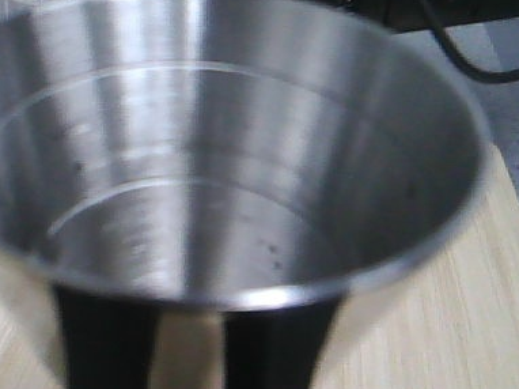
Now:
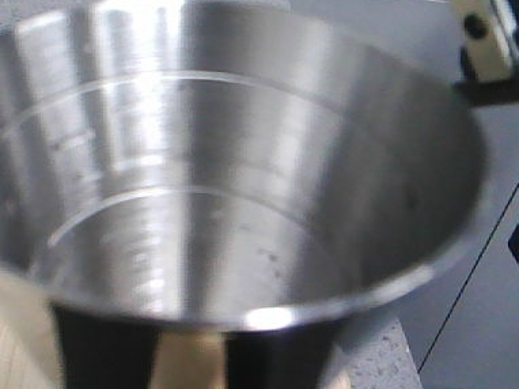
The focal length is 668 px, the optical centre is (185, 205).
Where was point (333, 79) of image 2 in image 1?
moved
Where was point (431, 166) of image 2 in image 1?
moved
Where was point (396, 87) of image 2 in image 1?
moved
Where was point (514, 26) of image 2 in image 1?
out of view
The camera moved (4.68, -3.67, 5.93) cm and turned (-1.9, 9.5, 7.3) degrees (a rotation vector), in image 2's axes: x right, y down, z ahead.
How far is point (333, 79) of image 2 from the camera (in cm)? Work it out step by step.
In image 1: it moved, so can't triangulate
Estimated depth ≈ 10.3 cm
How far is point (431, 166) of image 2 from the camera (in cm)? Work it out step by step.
In image 1: it moved, so can't triangulate
Estimated depth ≈ 9.0 cm
